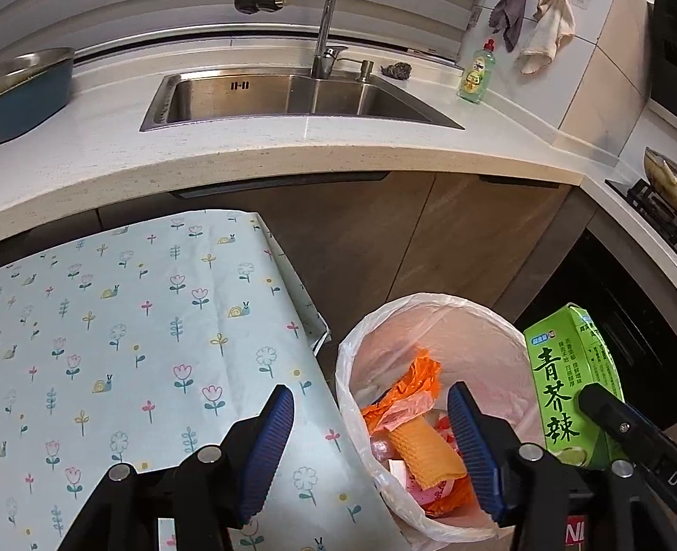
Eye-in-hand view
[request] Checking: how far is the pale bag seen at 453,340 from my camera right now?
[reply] 0.377 meters
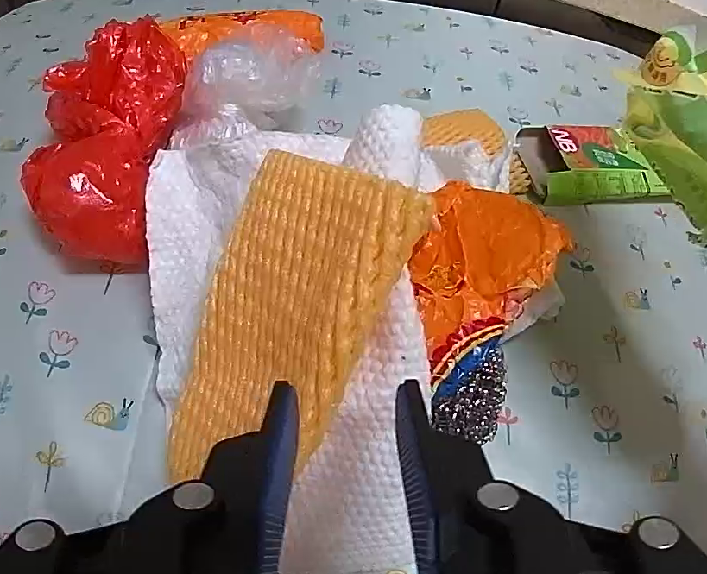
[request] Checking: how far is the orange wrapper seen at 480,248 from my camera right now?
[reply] 0.205 meters
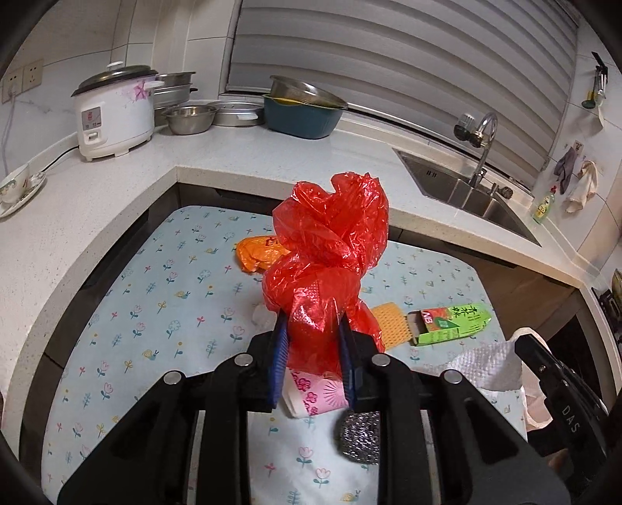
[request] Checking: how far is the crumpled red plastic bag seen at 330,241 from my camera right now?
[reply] 0.146 meters
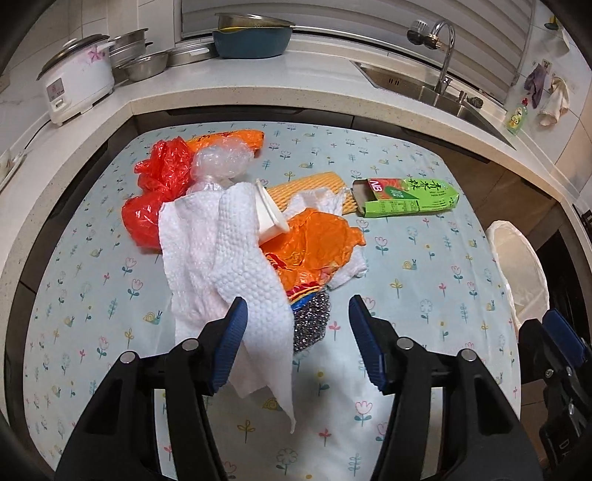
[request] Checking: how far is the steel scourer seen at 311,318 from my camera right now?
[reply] 0.160 meters
